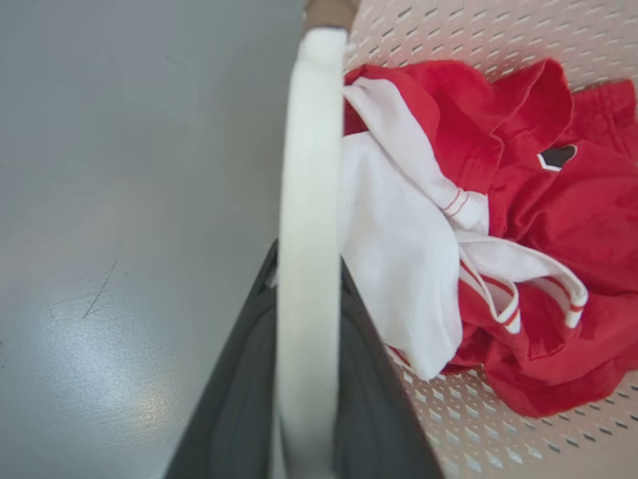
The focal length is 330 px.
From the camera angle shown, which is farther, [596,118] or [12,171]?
[596,118]

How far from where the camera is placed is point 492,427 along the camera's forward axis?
18.8cm

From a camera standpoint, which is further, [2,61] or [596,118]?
[596,118]

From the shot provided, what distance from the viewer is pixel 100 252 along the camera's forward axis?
181 millimetres

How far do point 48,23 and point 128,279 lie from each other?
15.2 centimetres

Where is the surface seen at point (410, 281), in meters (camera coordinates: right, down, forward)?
(0.040, 0.019, 0.148)

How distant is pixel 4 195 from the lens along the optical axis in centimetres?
16.2

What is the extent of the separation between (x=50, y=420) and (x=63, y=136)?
0.567ft

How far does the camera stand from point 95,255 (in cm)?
18.0

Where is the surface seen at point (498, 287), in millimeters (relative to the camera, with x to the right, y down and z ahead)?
(86, 23, 163)

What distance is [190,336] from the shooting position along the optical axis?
206 mm

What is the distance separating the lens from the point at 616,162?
0.199 metres

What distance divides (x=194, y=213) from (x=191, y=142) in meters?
0.043

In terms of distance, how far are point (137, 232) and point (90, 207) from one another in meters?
0.029

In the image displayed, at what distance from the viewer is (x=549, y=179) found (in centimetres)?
19.2

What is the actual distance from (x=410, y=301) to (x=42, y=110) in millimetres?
217

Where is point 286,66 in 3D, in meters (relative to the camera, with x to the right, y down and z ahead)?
(-0.020, -0.107, 0.196)

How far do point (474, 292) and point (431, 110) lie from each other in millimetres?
89

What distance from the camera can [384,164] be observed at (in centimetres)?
14.9

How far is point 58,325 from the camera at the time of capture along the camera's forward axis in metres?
0.179
